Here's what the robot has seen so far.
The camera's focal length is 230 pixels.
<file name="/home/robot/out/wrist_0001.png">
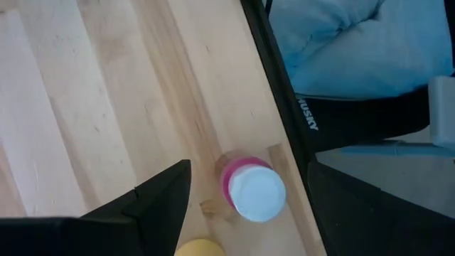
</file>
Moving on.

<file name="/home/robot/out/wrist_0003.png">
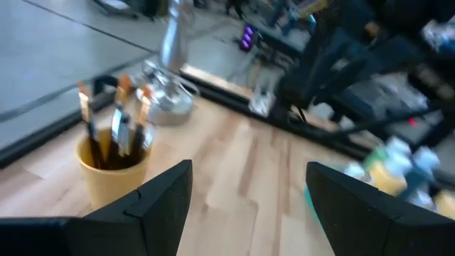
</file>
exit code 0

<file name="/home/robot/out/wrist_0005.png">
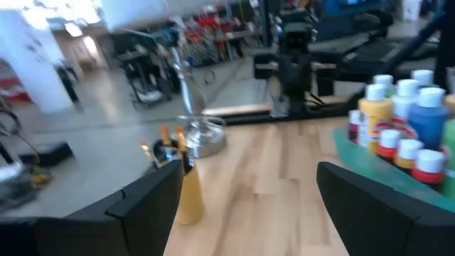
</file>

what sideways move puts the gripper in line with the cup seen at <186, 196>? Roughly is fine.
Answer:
0.08 meters left.
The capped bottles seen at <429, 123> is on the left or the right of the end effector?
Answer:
Right.
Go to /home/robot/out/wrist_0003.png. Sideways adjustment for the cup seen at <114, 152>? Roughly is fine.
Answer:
0.16 meters left.
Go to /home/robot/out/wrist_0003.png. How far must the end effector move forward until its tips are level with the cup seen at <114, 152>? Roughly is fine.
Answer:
0.17 meters.
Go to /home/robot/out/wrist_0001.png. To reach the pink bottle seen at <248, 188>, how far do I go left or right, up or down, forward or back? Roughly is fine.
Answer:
0.00 meters left; 0.01 meters down; 0.00 meters back.
